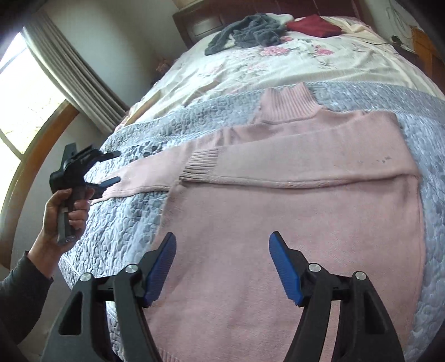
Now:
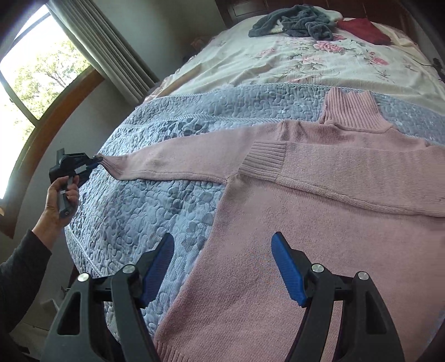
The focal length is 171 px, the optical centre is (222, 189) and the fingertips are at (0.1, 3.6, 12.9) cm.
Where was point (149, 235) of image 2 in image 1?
[117, 241]
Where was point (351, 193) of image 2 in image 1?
[274, 177]
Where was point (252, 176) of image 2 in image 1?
[190, 180]
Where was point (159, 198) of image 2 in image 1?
[125, 211]
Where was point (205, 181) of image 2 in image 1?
[157, 191]
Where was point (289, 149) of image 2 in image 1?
[221, 152]
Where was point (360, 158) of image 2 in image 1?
[286, 144]
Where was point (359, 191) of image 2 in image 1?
[283, 173]
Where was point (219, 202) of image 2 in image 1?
[164, 205]
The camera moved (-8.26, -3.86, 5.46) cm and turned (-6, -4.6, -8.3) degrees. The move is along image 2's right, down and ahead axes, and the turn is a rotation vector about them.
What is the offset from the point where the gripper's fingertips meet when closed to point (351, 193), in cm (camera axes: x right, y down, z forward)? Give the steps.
In image 1: (274, 177)
Lens distortion: too large to triangulate
Depth ≈ 19.8 cm
Right of the camera ≈ 19.0 cm
Down from the camera ≈ 0.6 cm
Offset = (right, down, depth) - fingertips = (19.0, 0.6, 19.8) - (0.1, 3.6, 12.9) = (18.9, -3.0, 6.9) cm
If I closed now, would that point be between the fingertips? no
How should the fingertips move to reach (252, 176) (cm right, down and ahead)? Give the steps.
In image 1: (190, 180)
Lens distortion: small
With the camera's turn undone = (190, 180) rotated by (6, 4.6, 8.3) degrees = (207, 159)
Parallax in x = 207 - 252 = -45 px
Pixels from centre = 207 - 222 = -15 px
Depth = (focal length * move right - pixels from centre * move ahead) / parallax = (171 * (-8.26) - (-15) * 5.46) / (-45) = (-1412.46 - (-81.9)) / (-45) = -1330.56 / (-45) = 29.6 cm
Right of the camera = (x - centre x) * depth / focal length = (252 - 222) * 29.6 / 171 = 5.2 cm
Down from the camera = (y - centre y) * depth / focal length = (176 - 189) * 29.6 / 171 = -2.3 cm
Offset = (right, down, depth) - fingertips = (5.2, -2.3, 29.6) - (0.1, 3.6, 12.9) = (5.1, -5.9, 16.7) cm
If I closed now, would that point be between the fingertips? no
